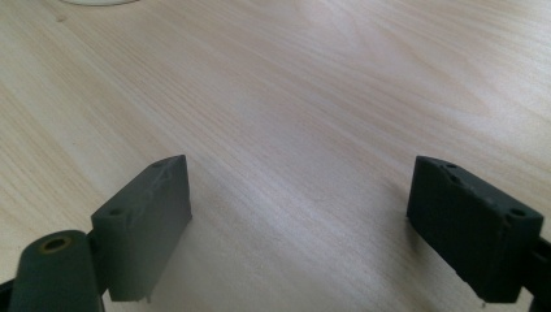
Give the depth of the point at (225, 26) relative to the camera. [centimetres] Leave out the unit. 15
Range to the point at (328, 37), in centimetres? Leave out the unit. 15
the point at (437, 285) further from lens than the point at (385, 52)
(yes/no) No.
I'm wondering how far the point at (195, 63) is from the point at (46, 25). [centimetres] Leave out the unit. 9
What's the depth of the point at (46, 25) in this frame, in centimetres? Leave out the unit. 15
From where this photo was taken, how far away is the point at (532, 16), in centimetres? Leave out the unit. 16
what depth is the point at (195, 63) at
[centimetres] Leave out the unit. 14
how far is the point at (225, 26) from the point at (385, 52) in real life
[centimetres] Leave out the unit. 9
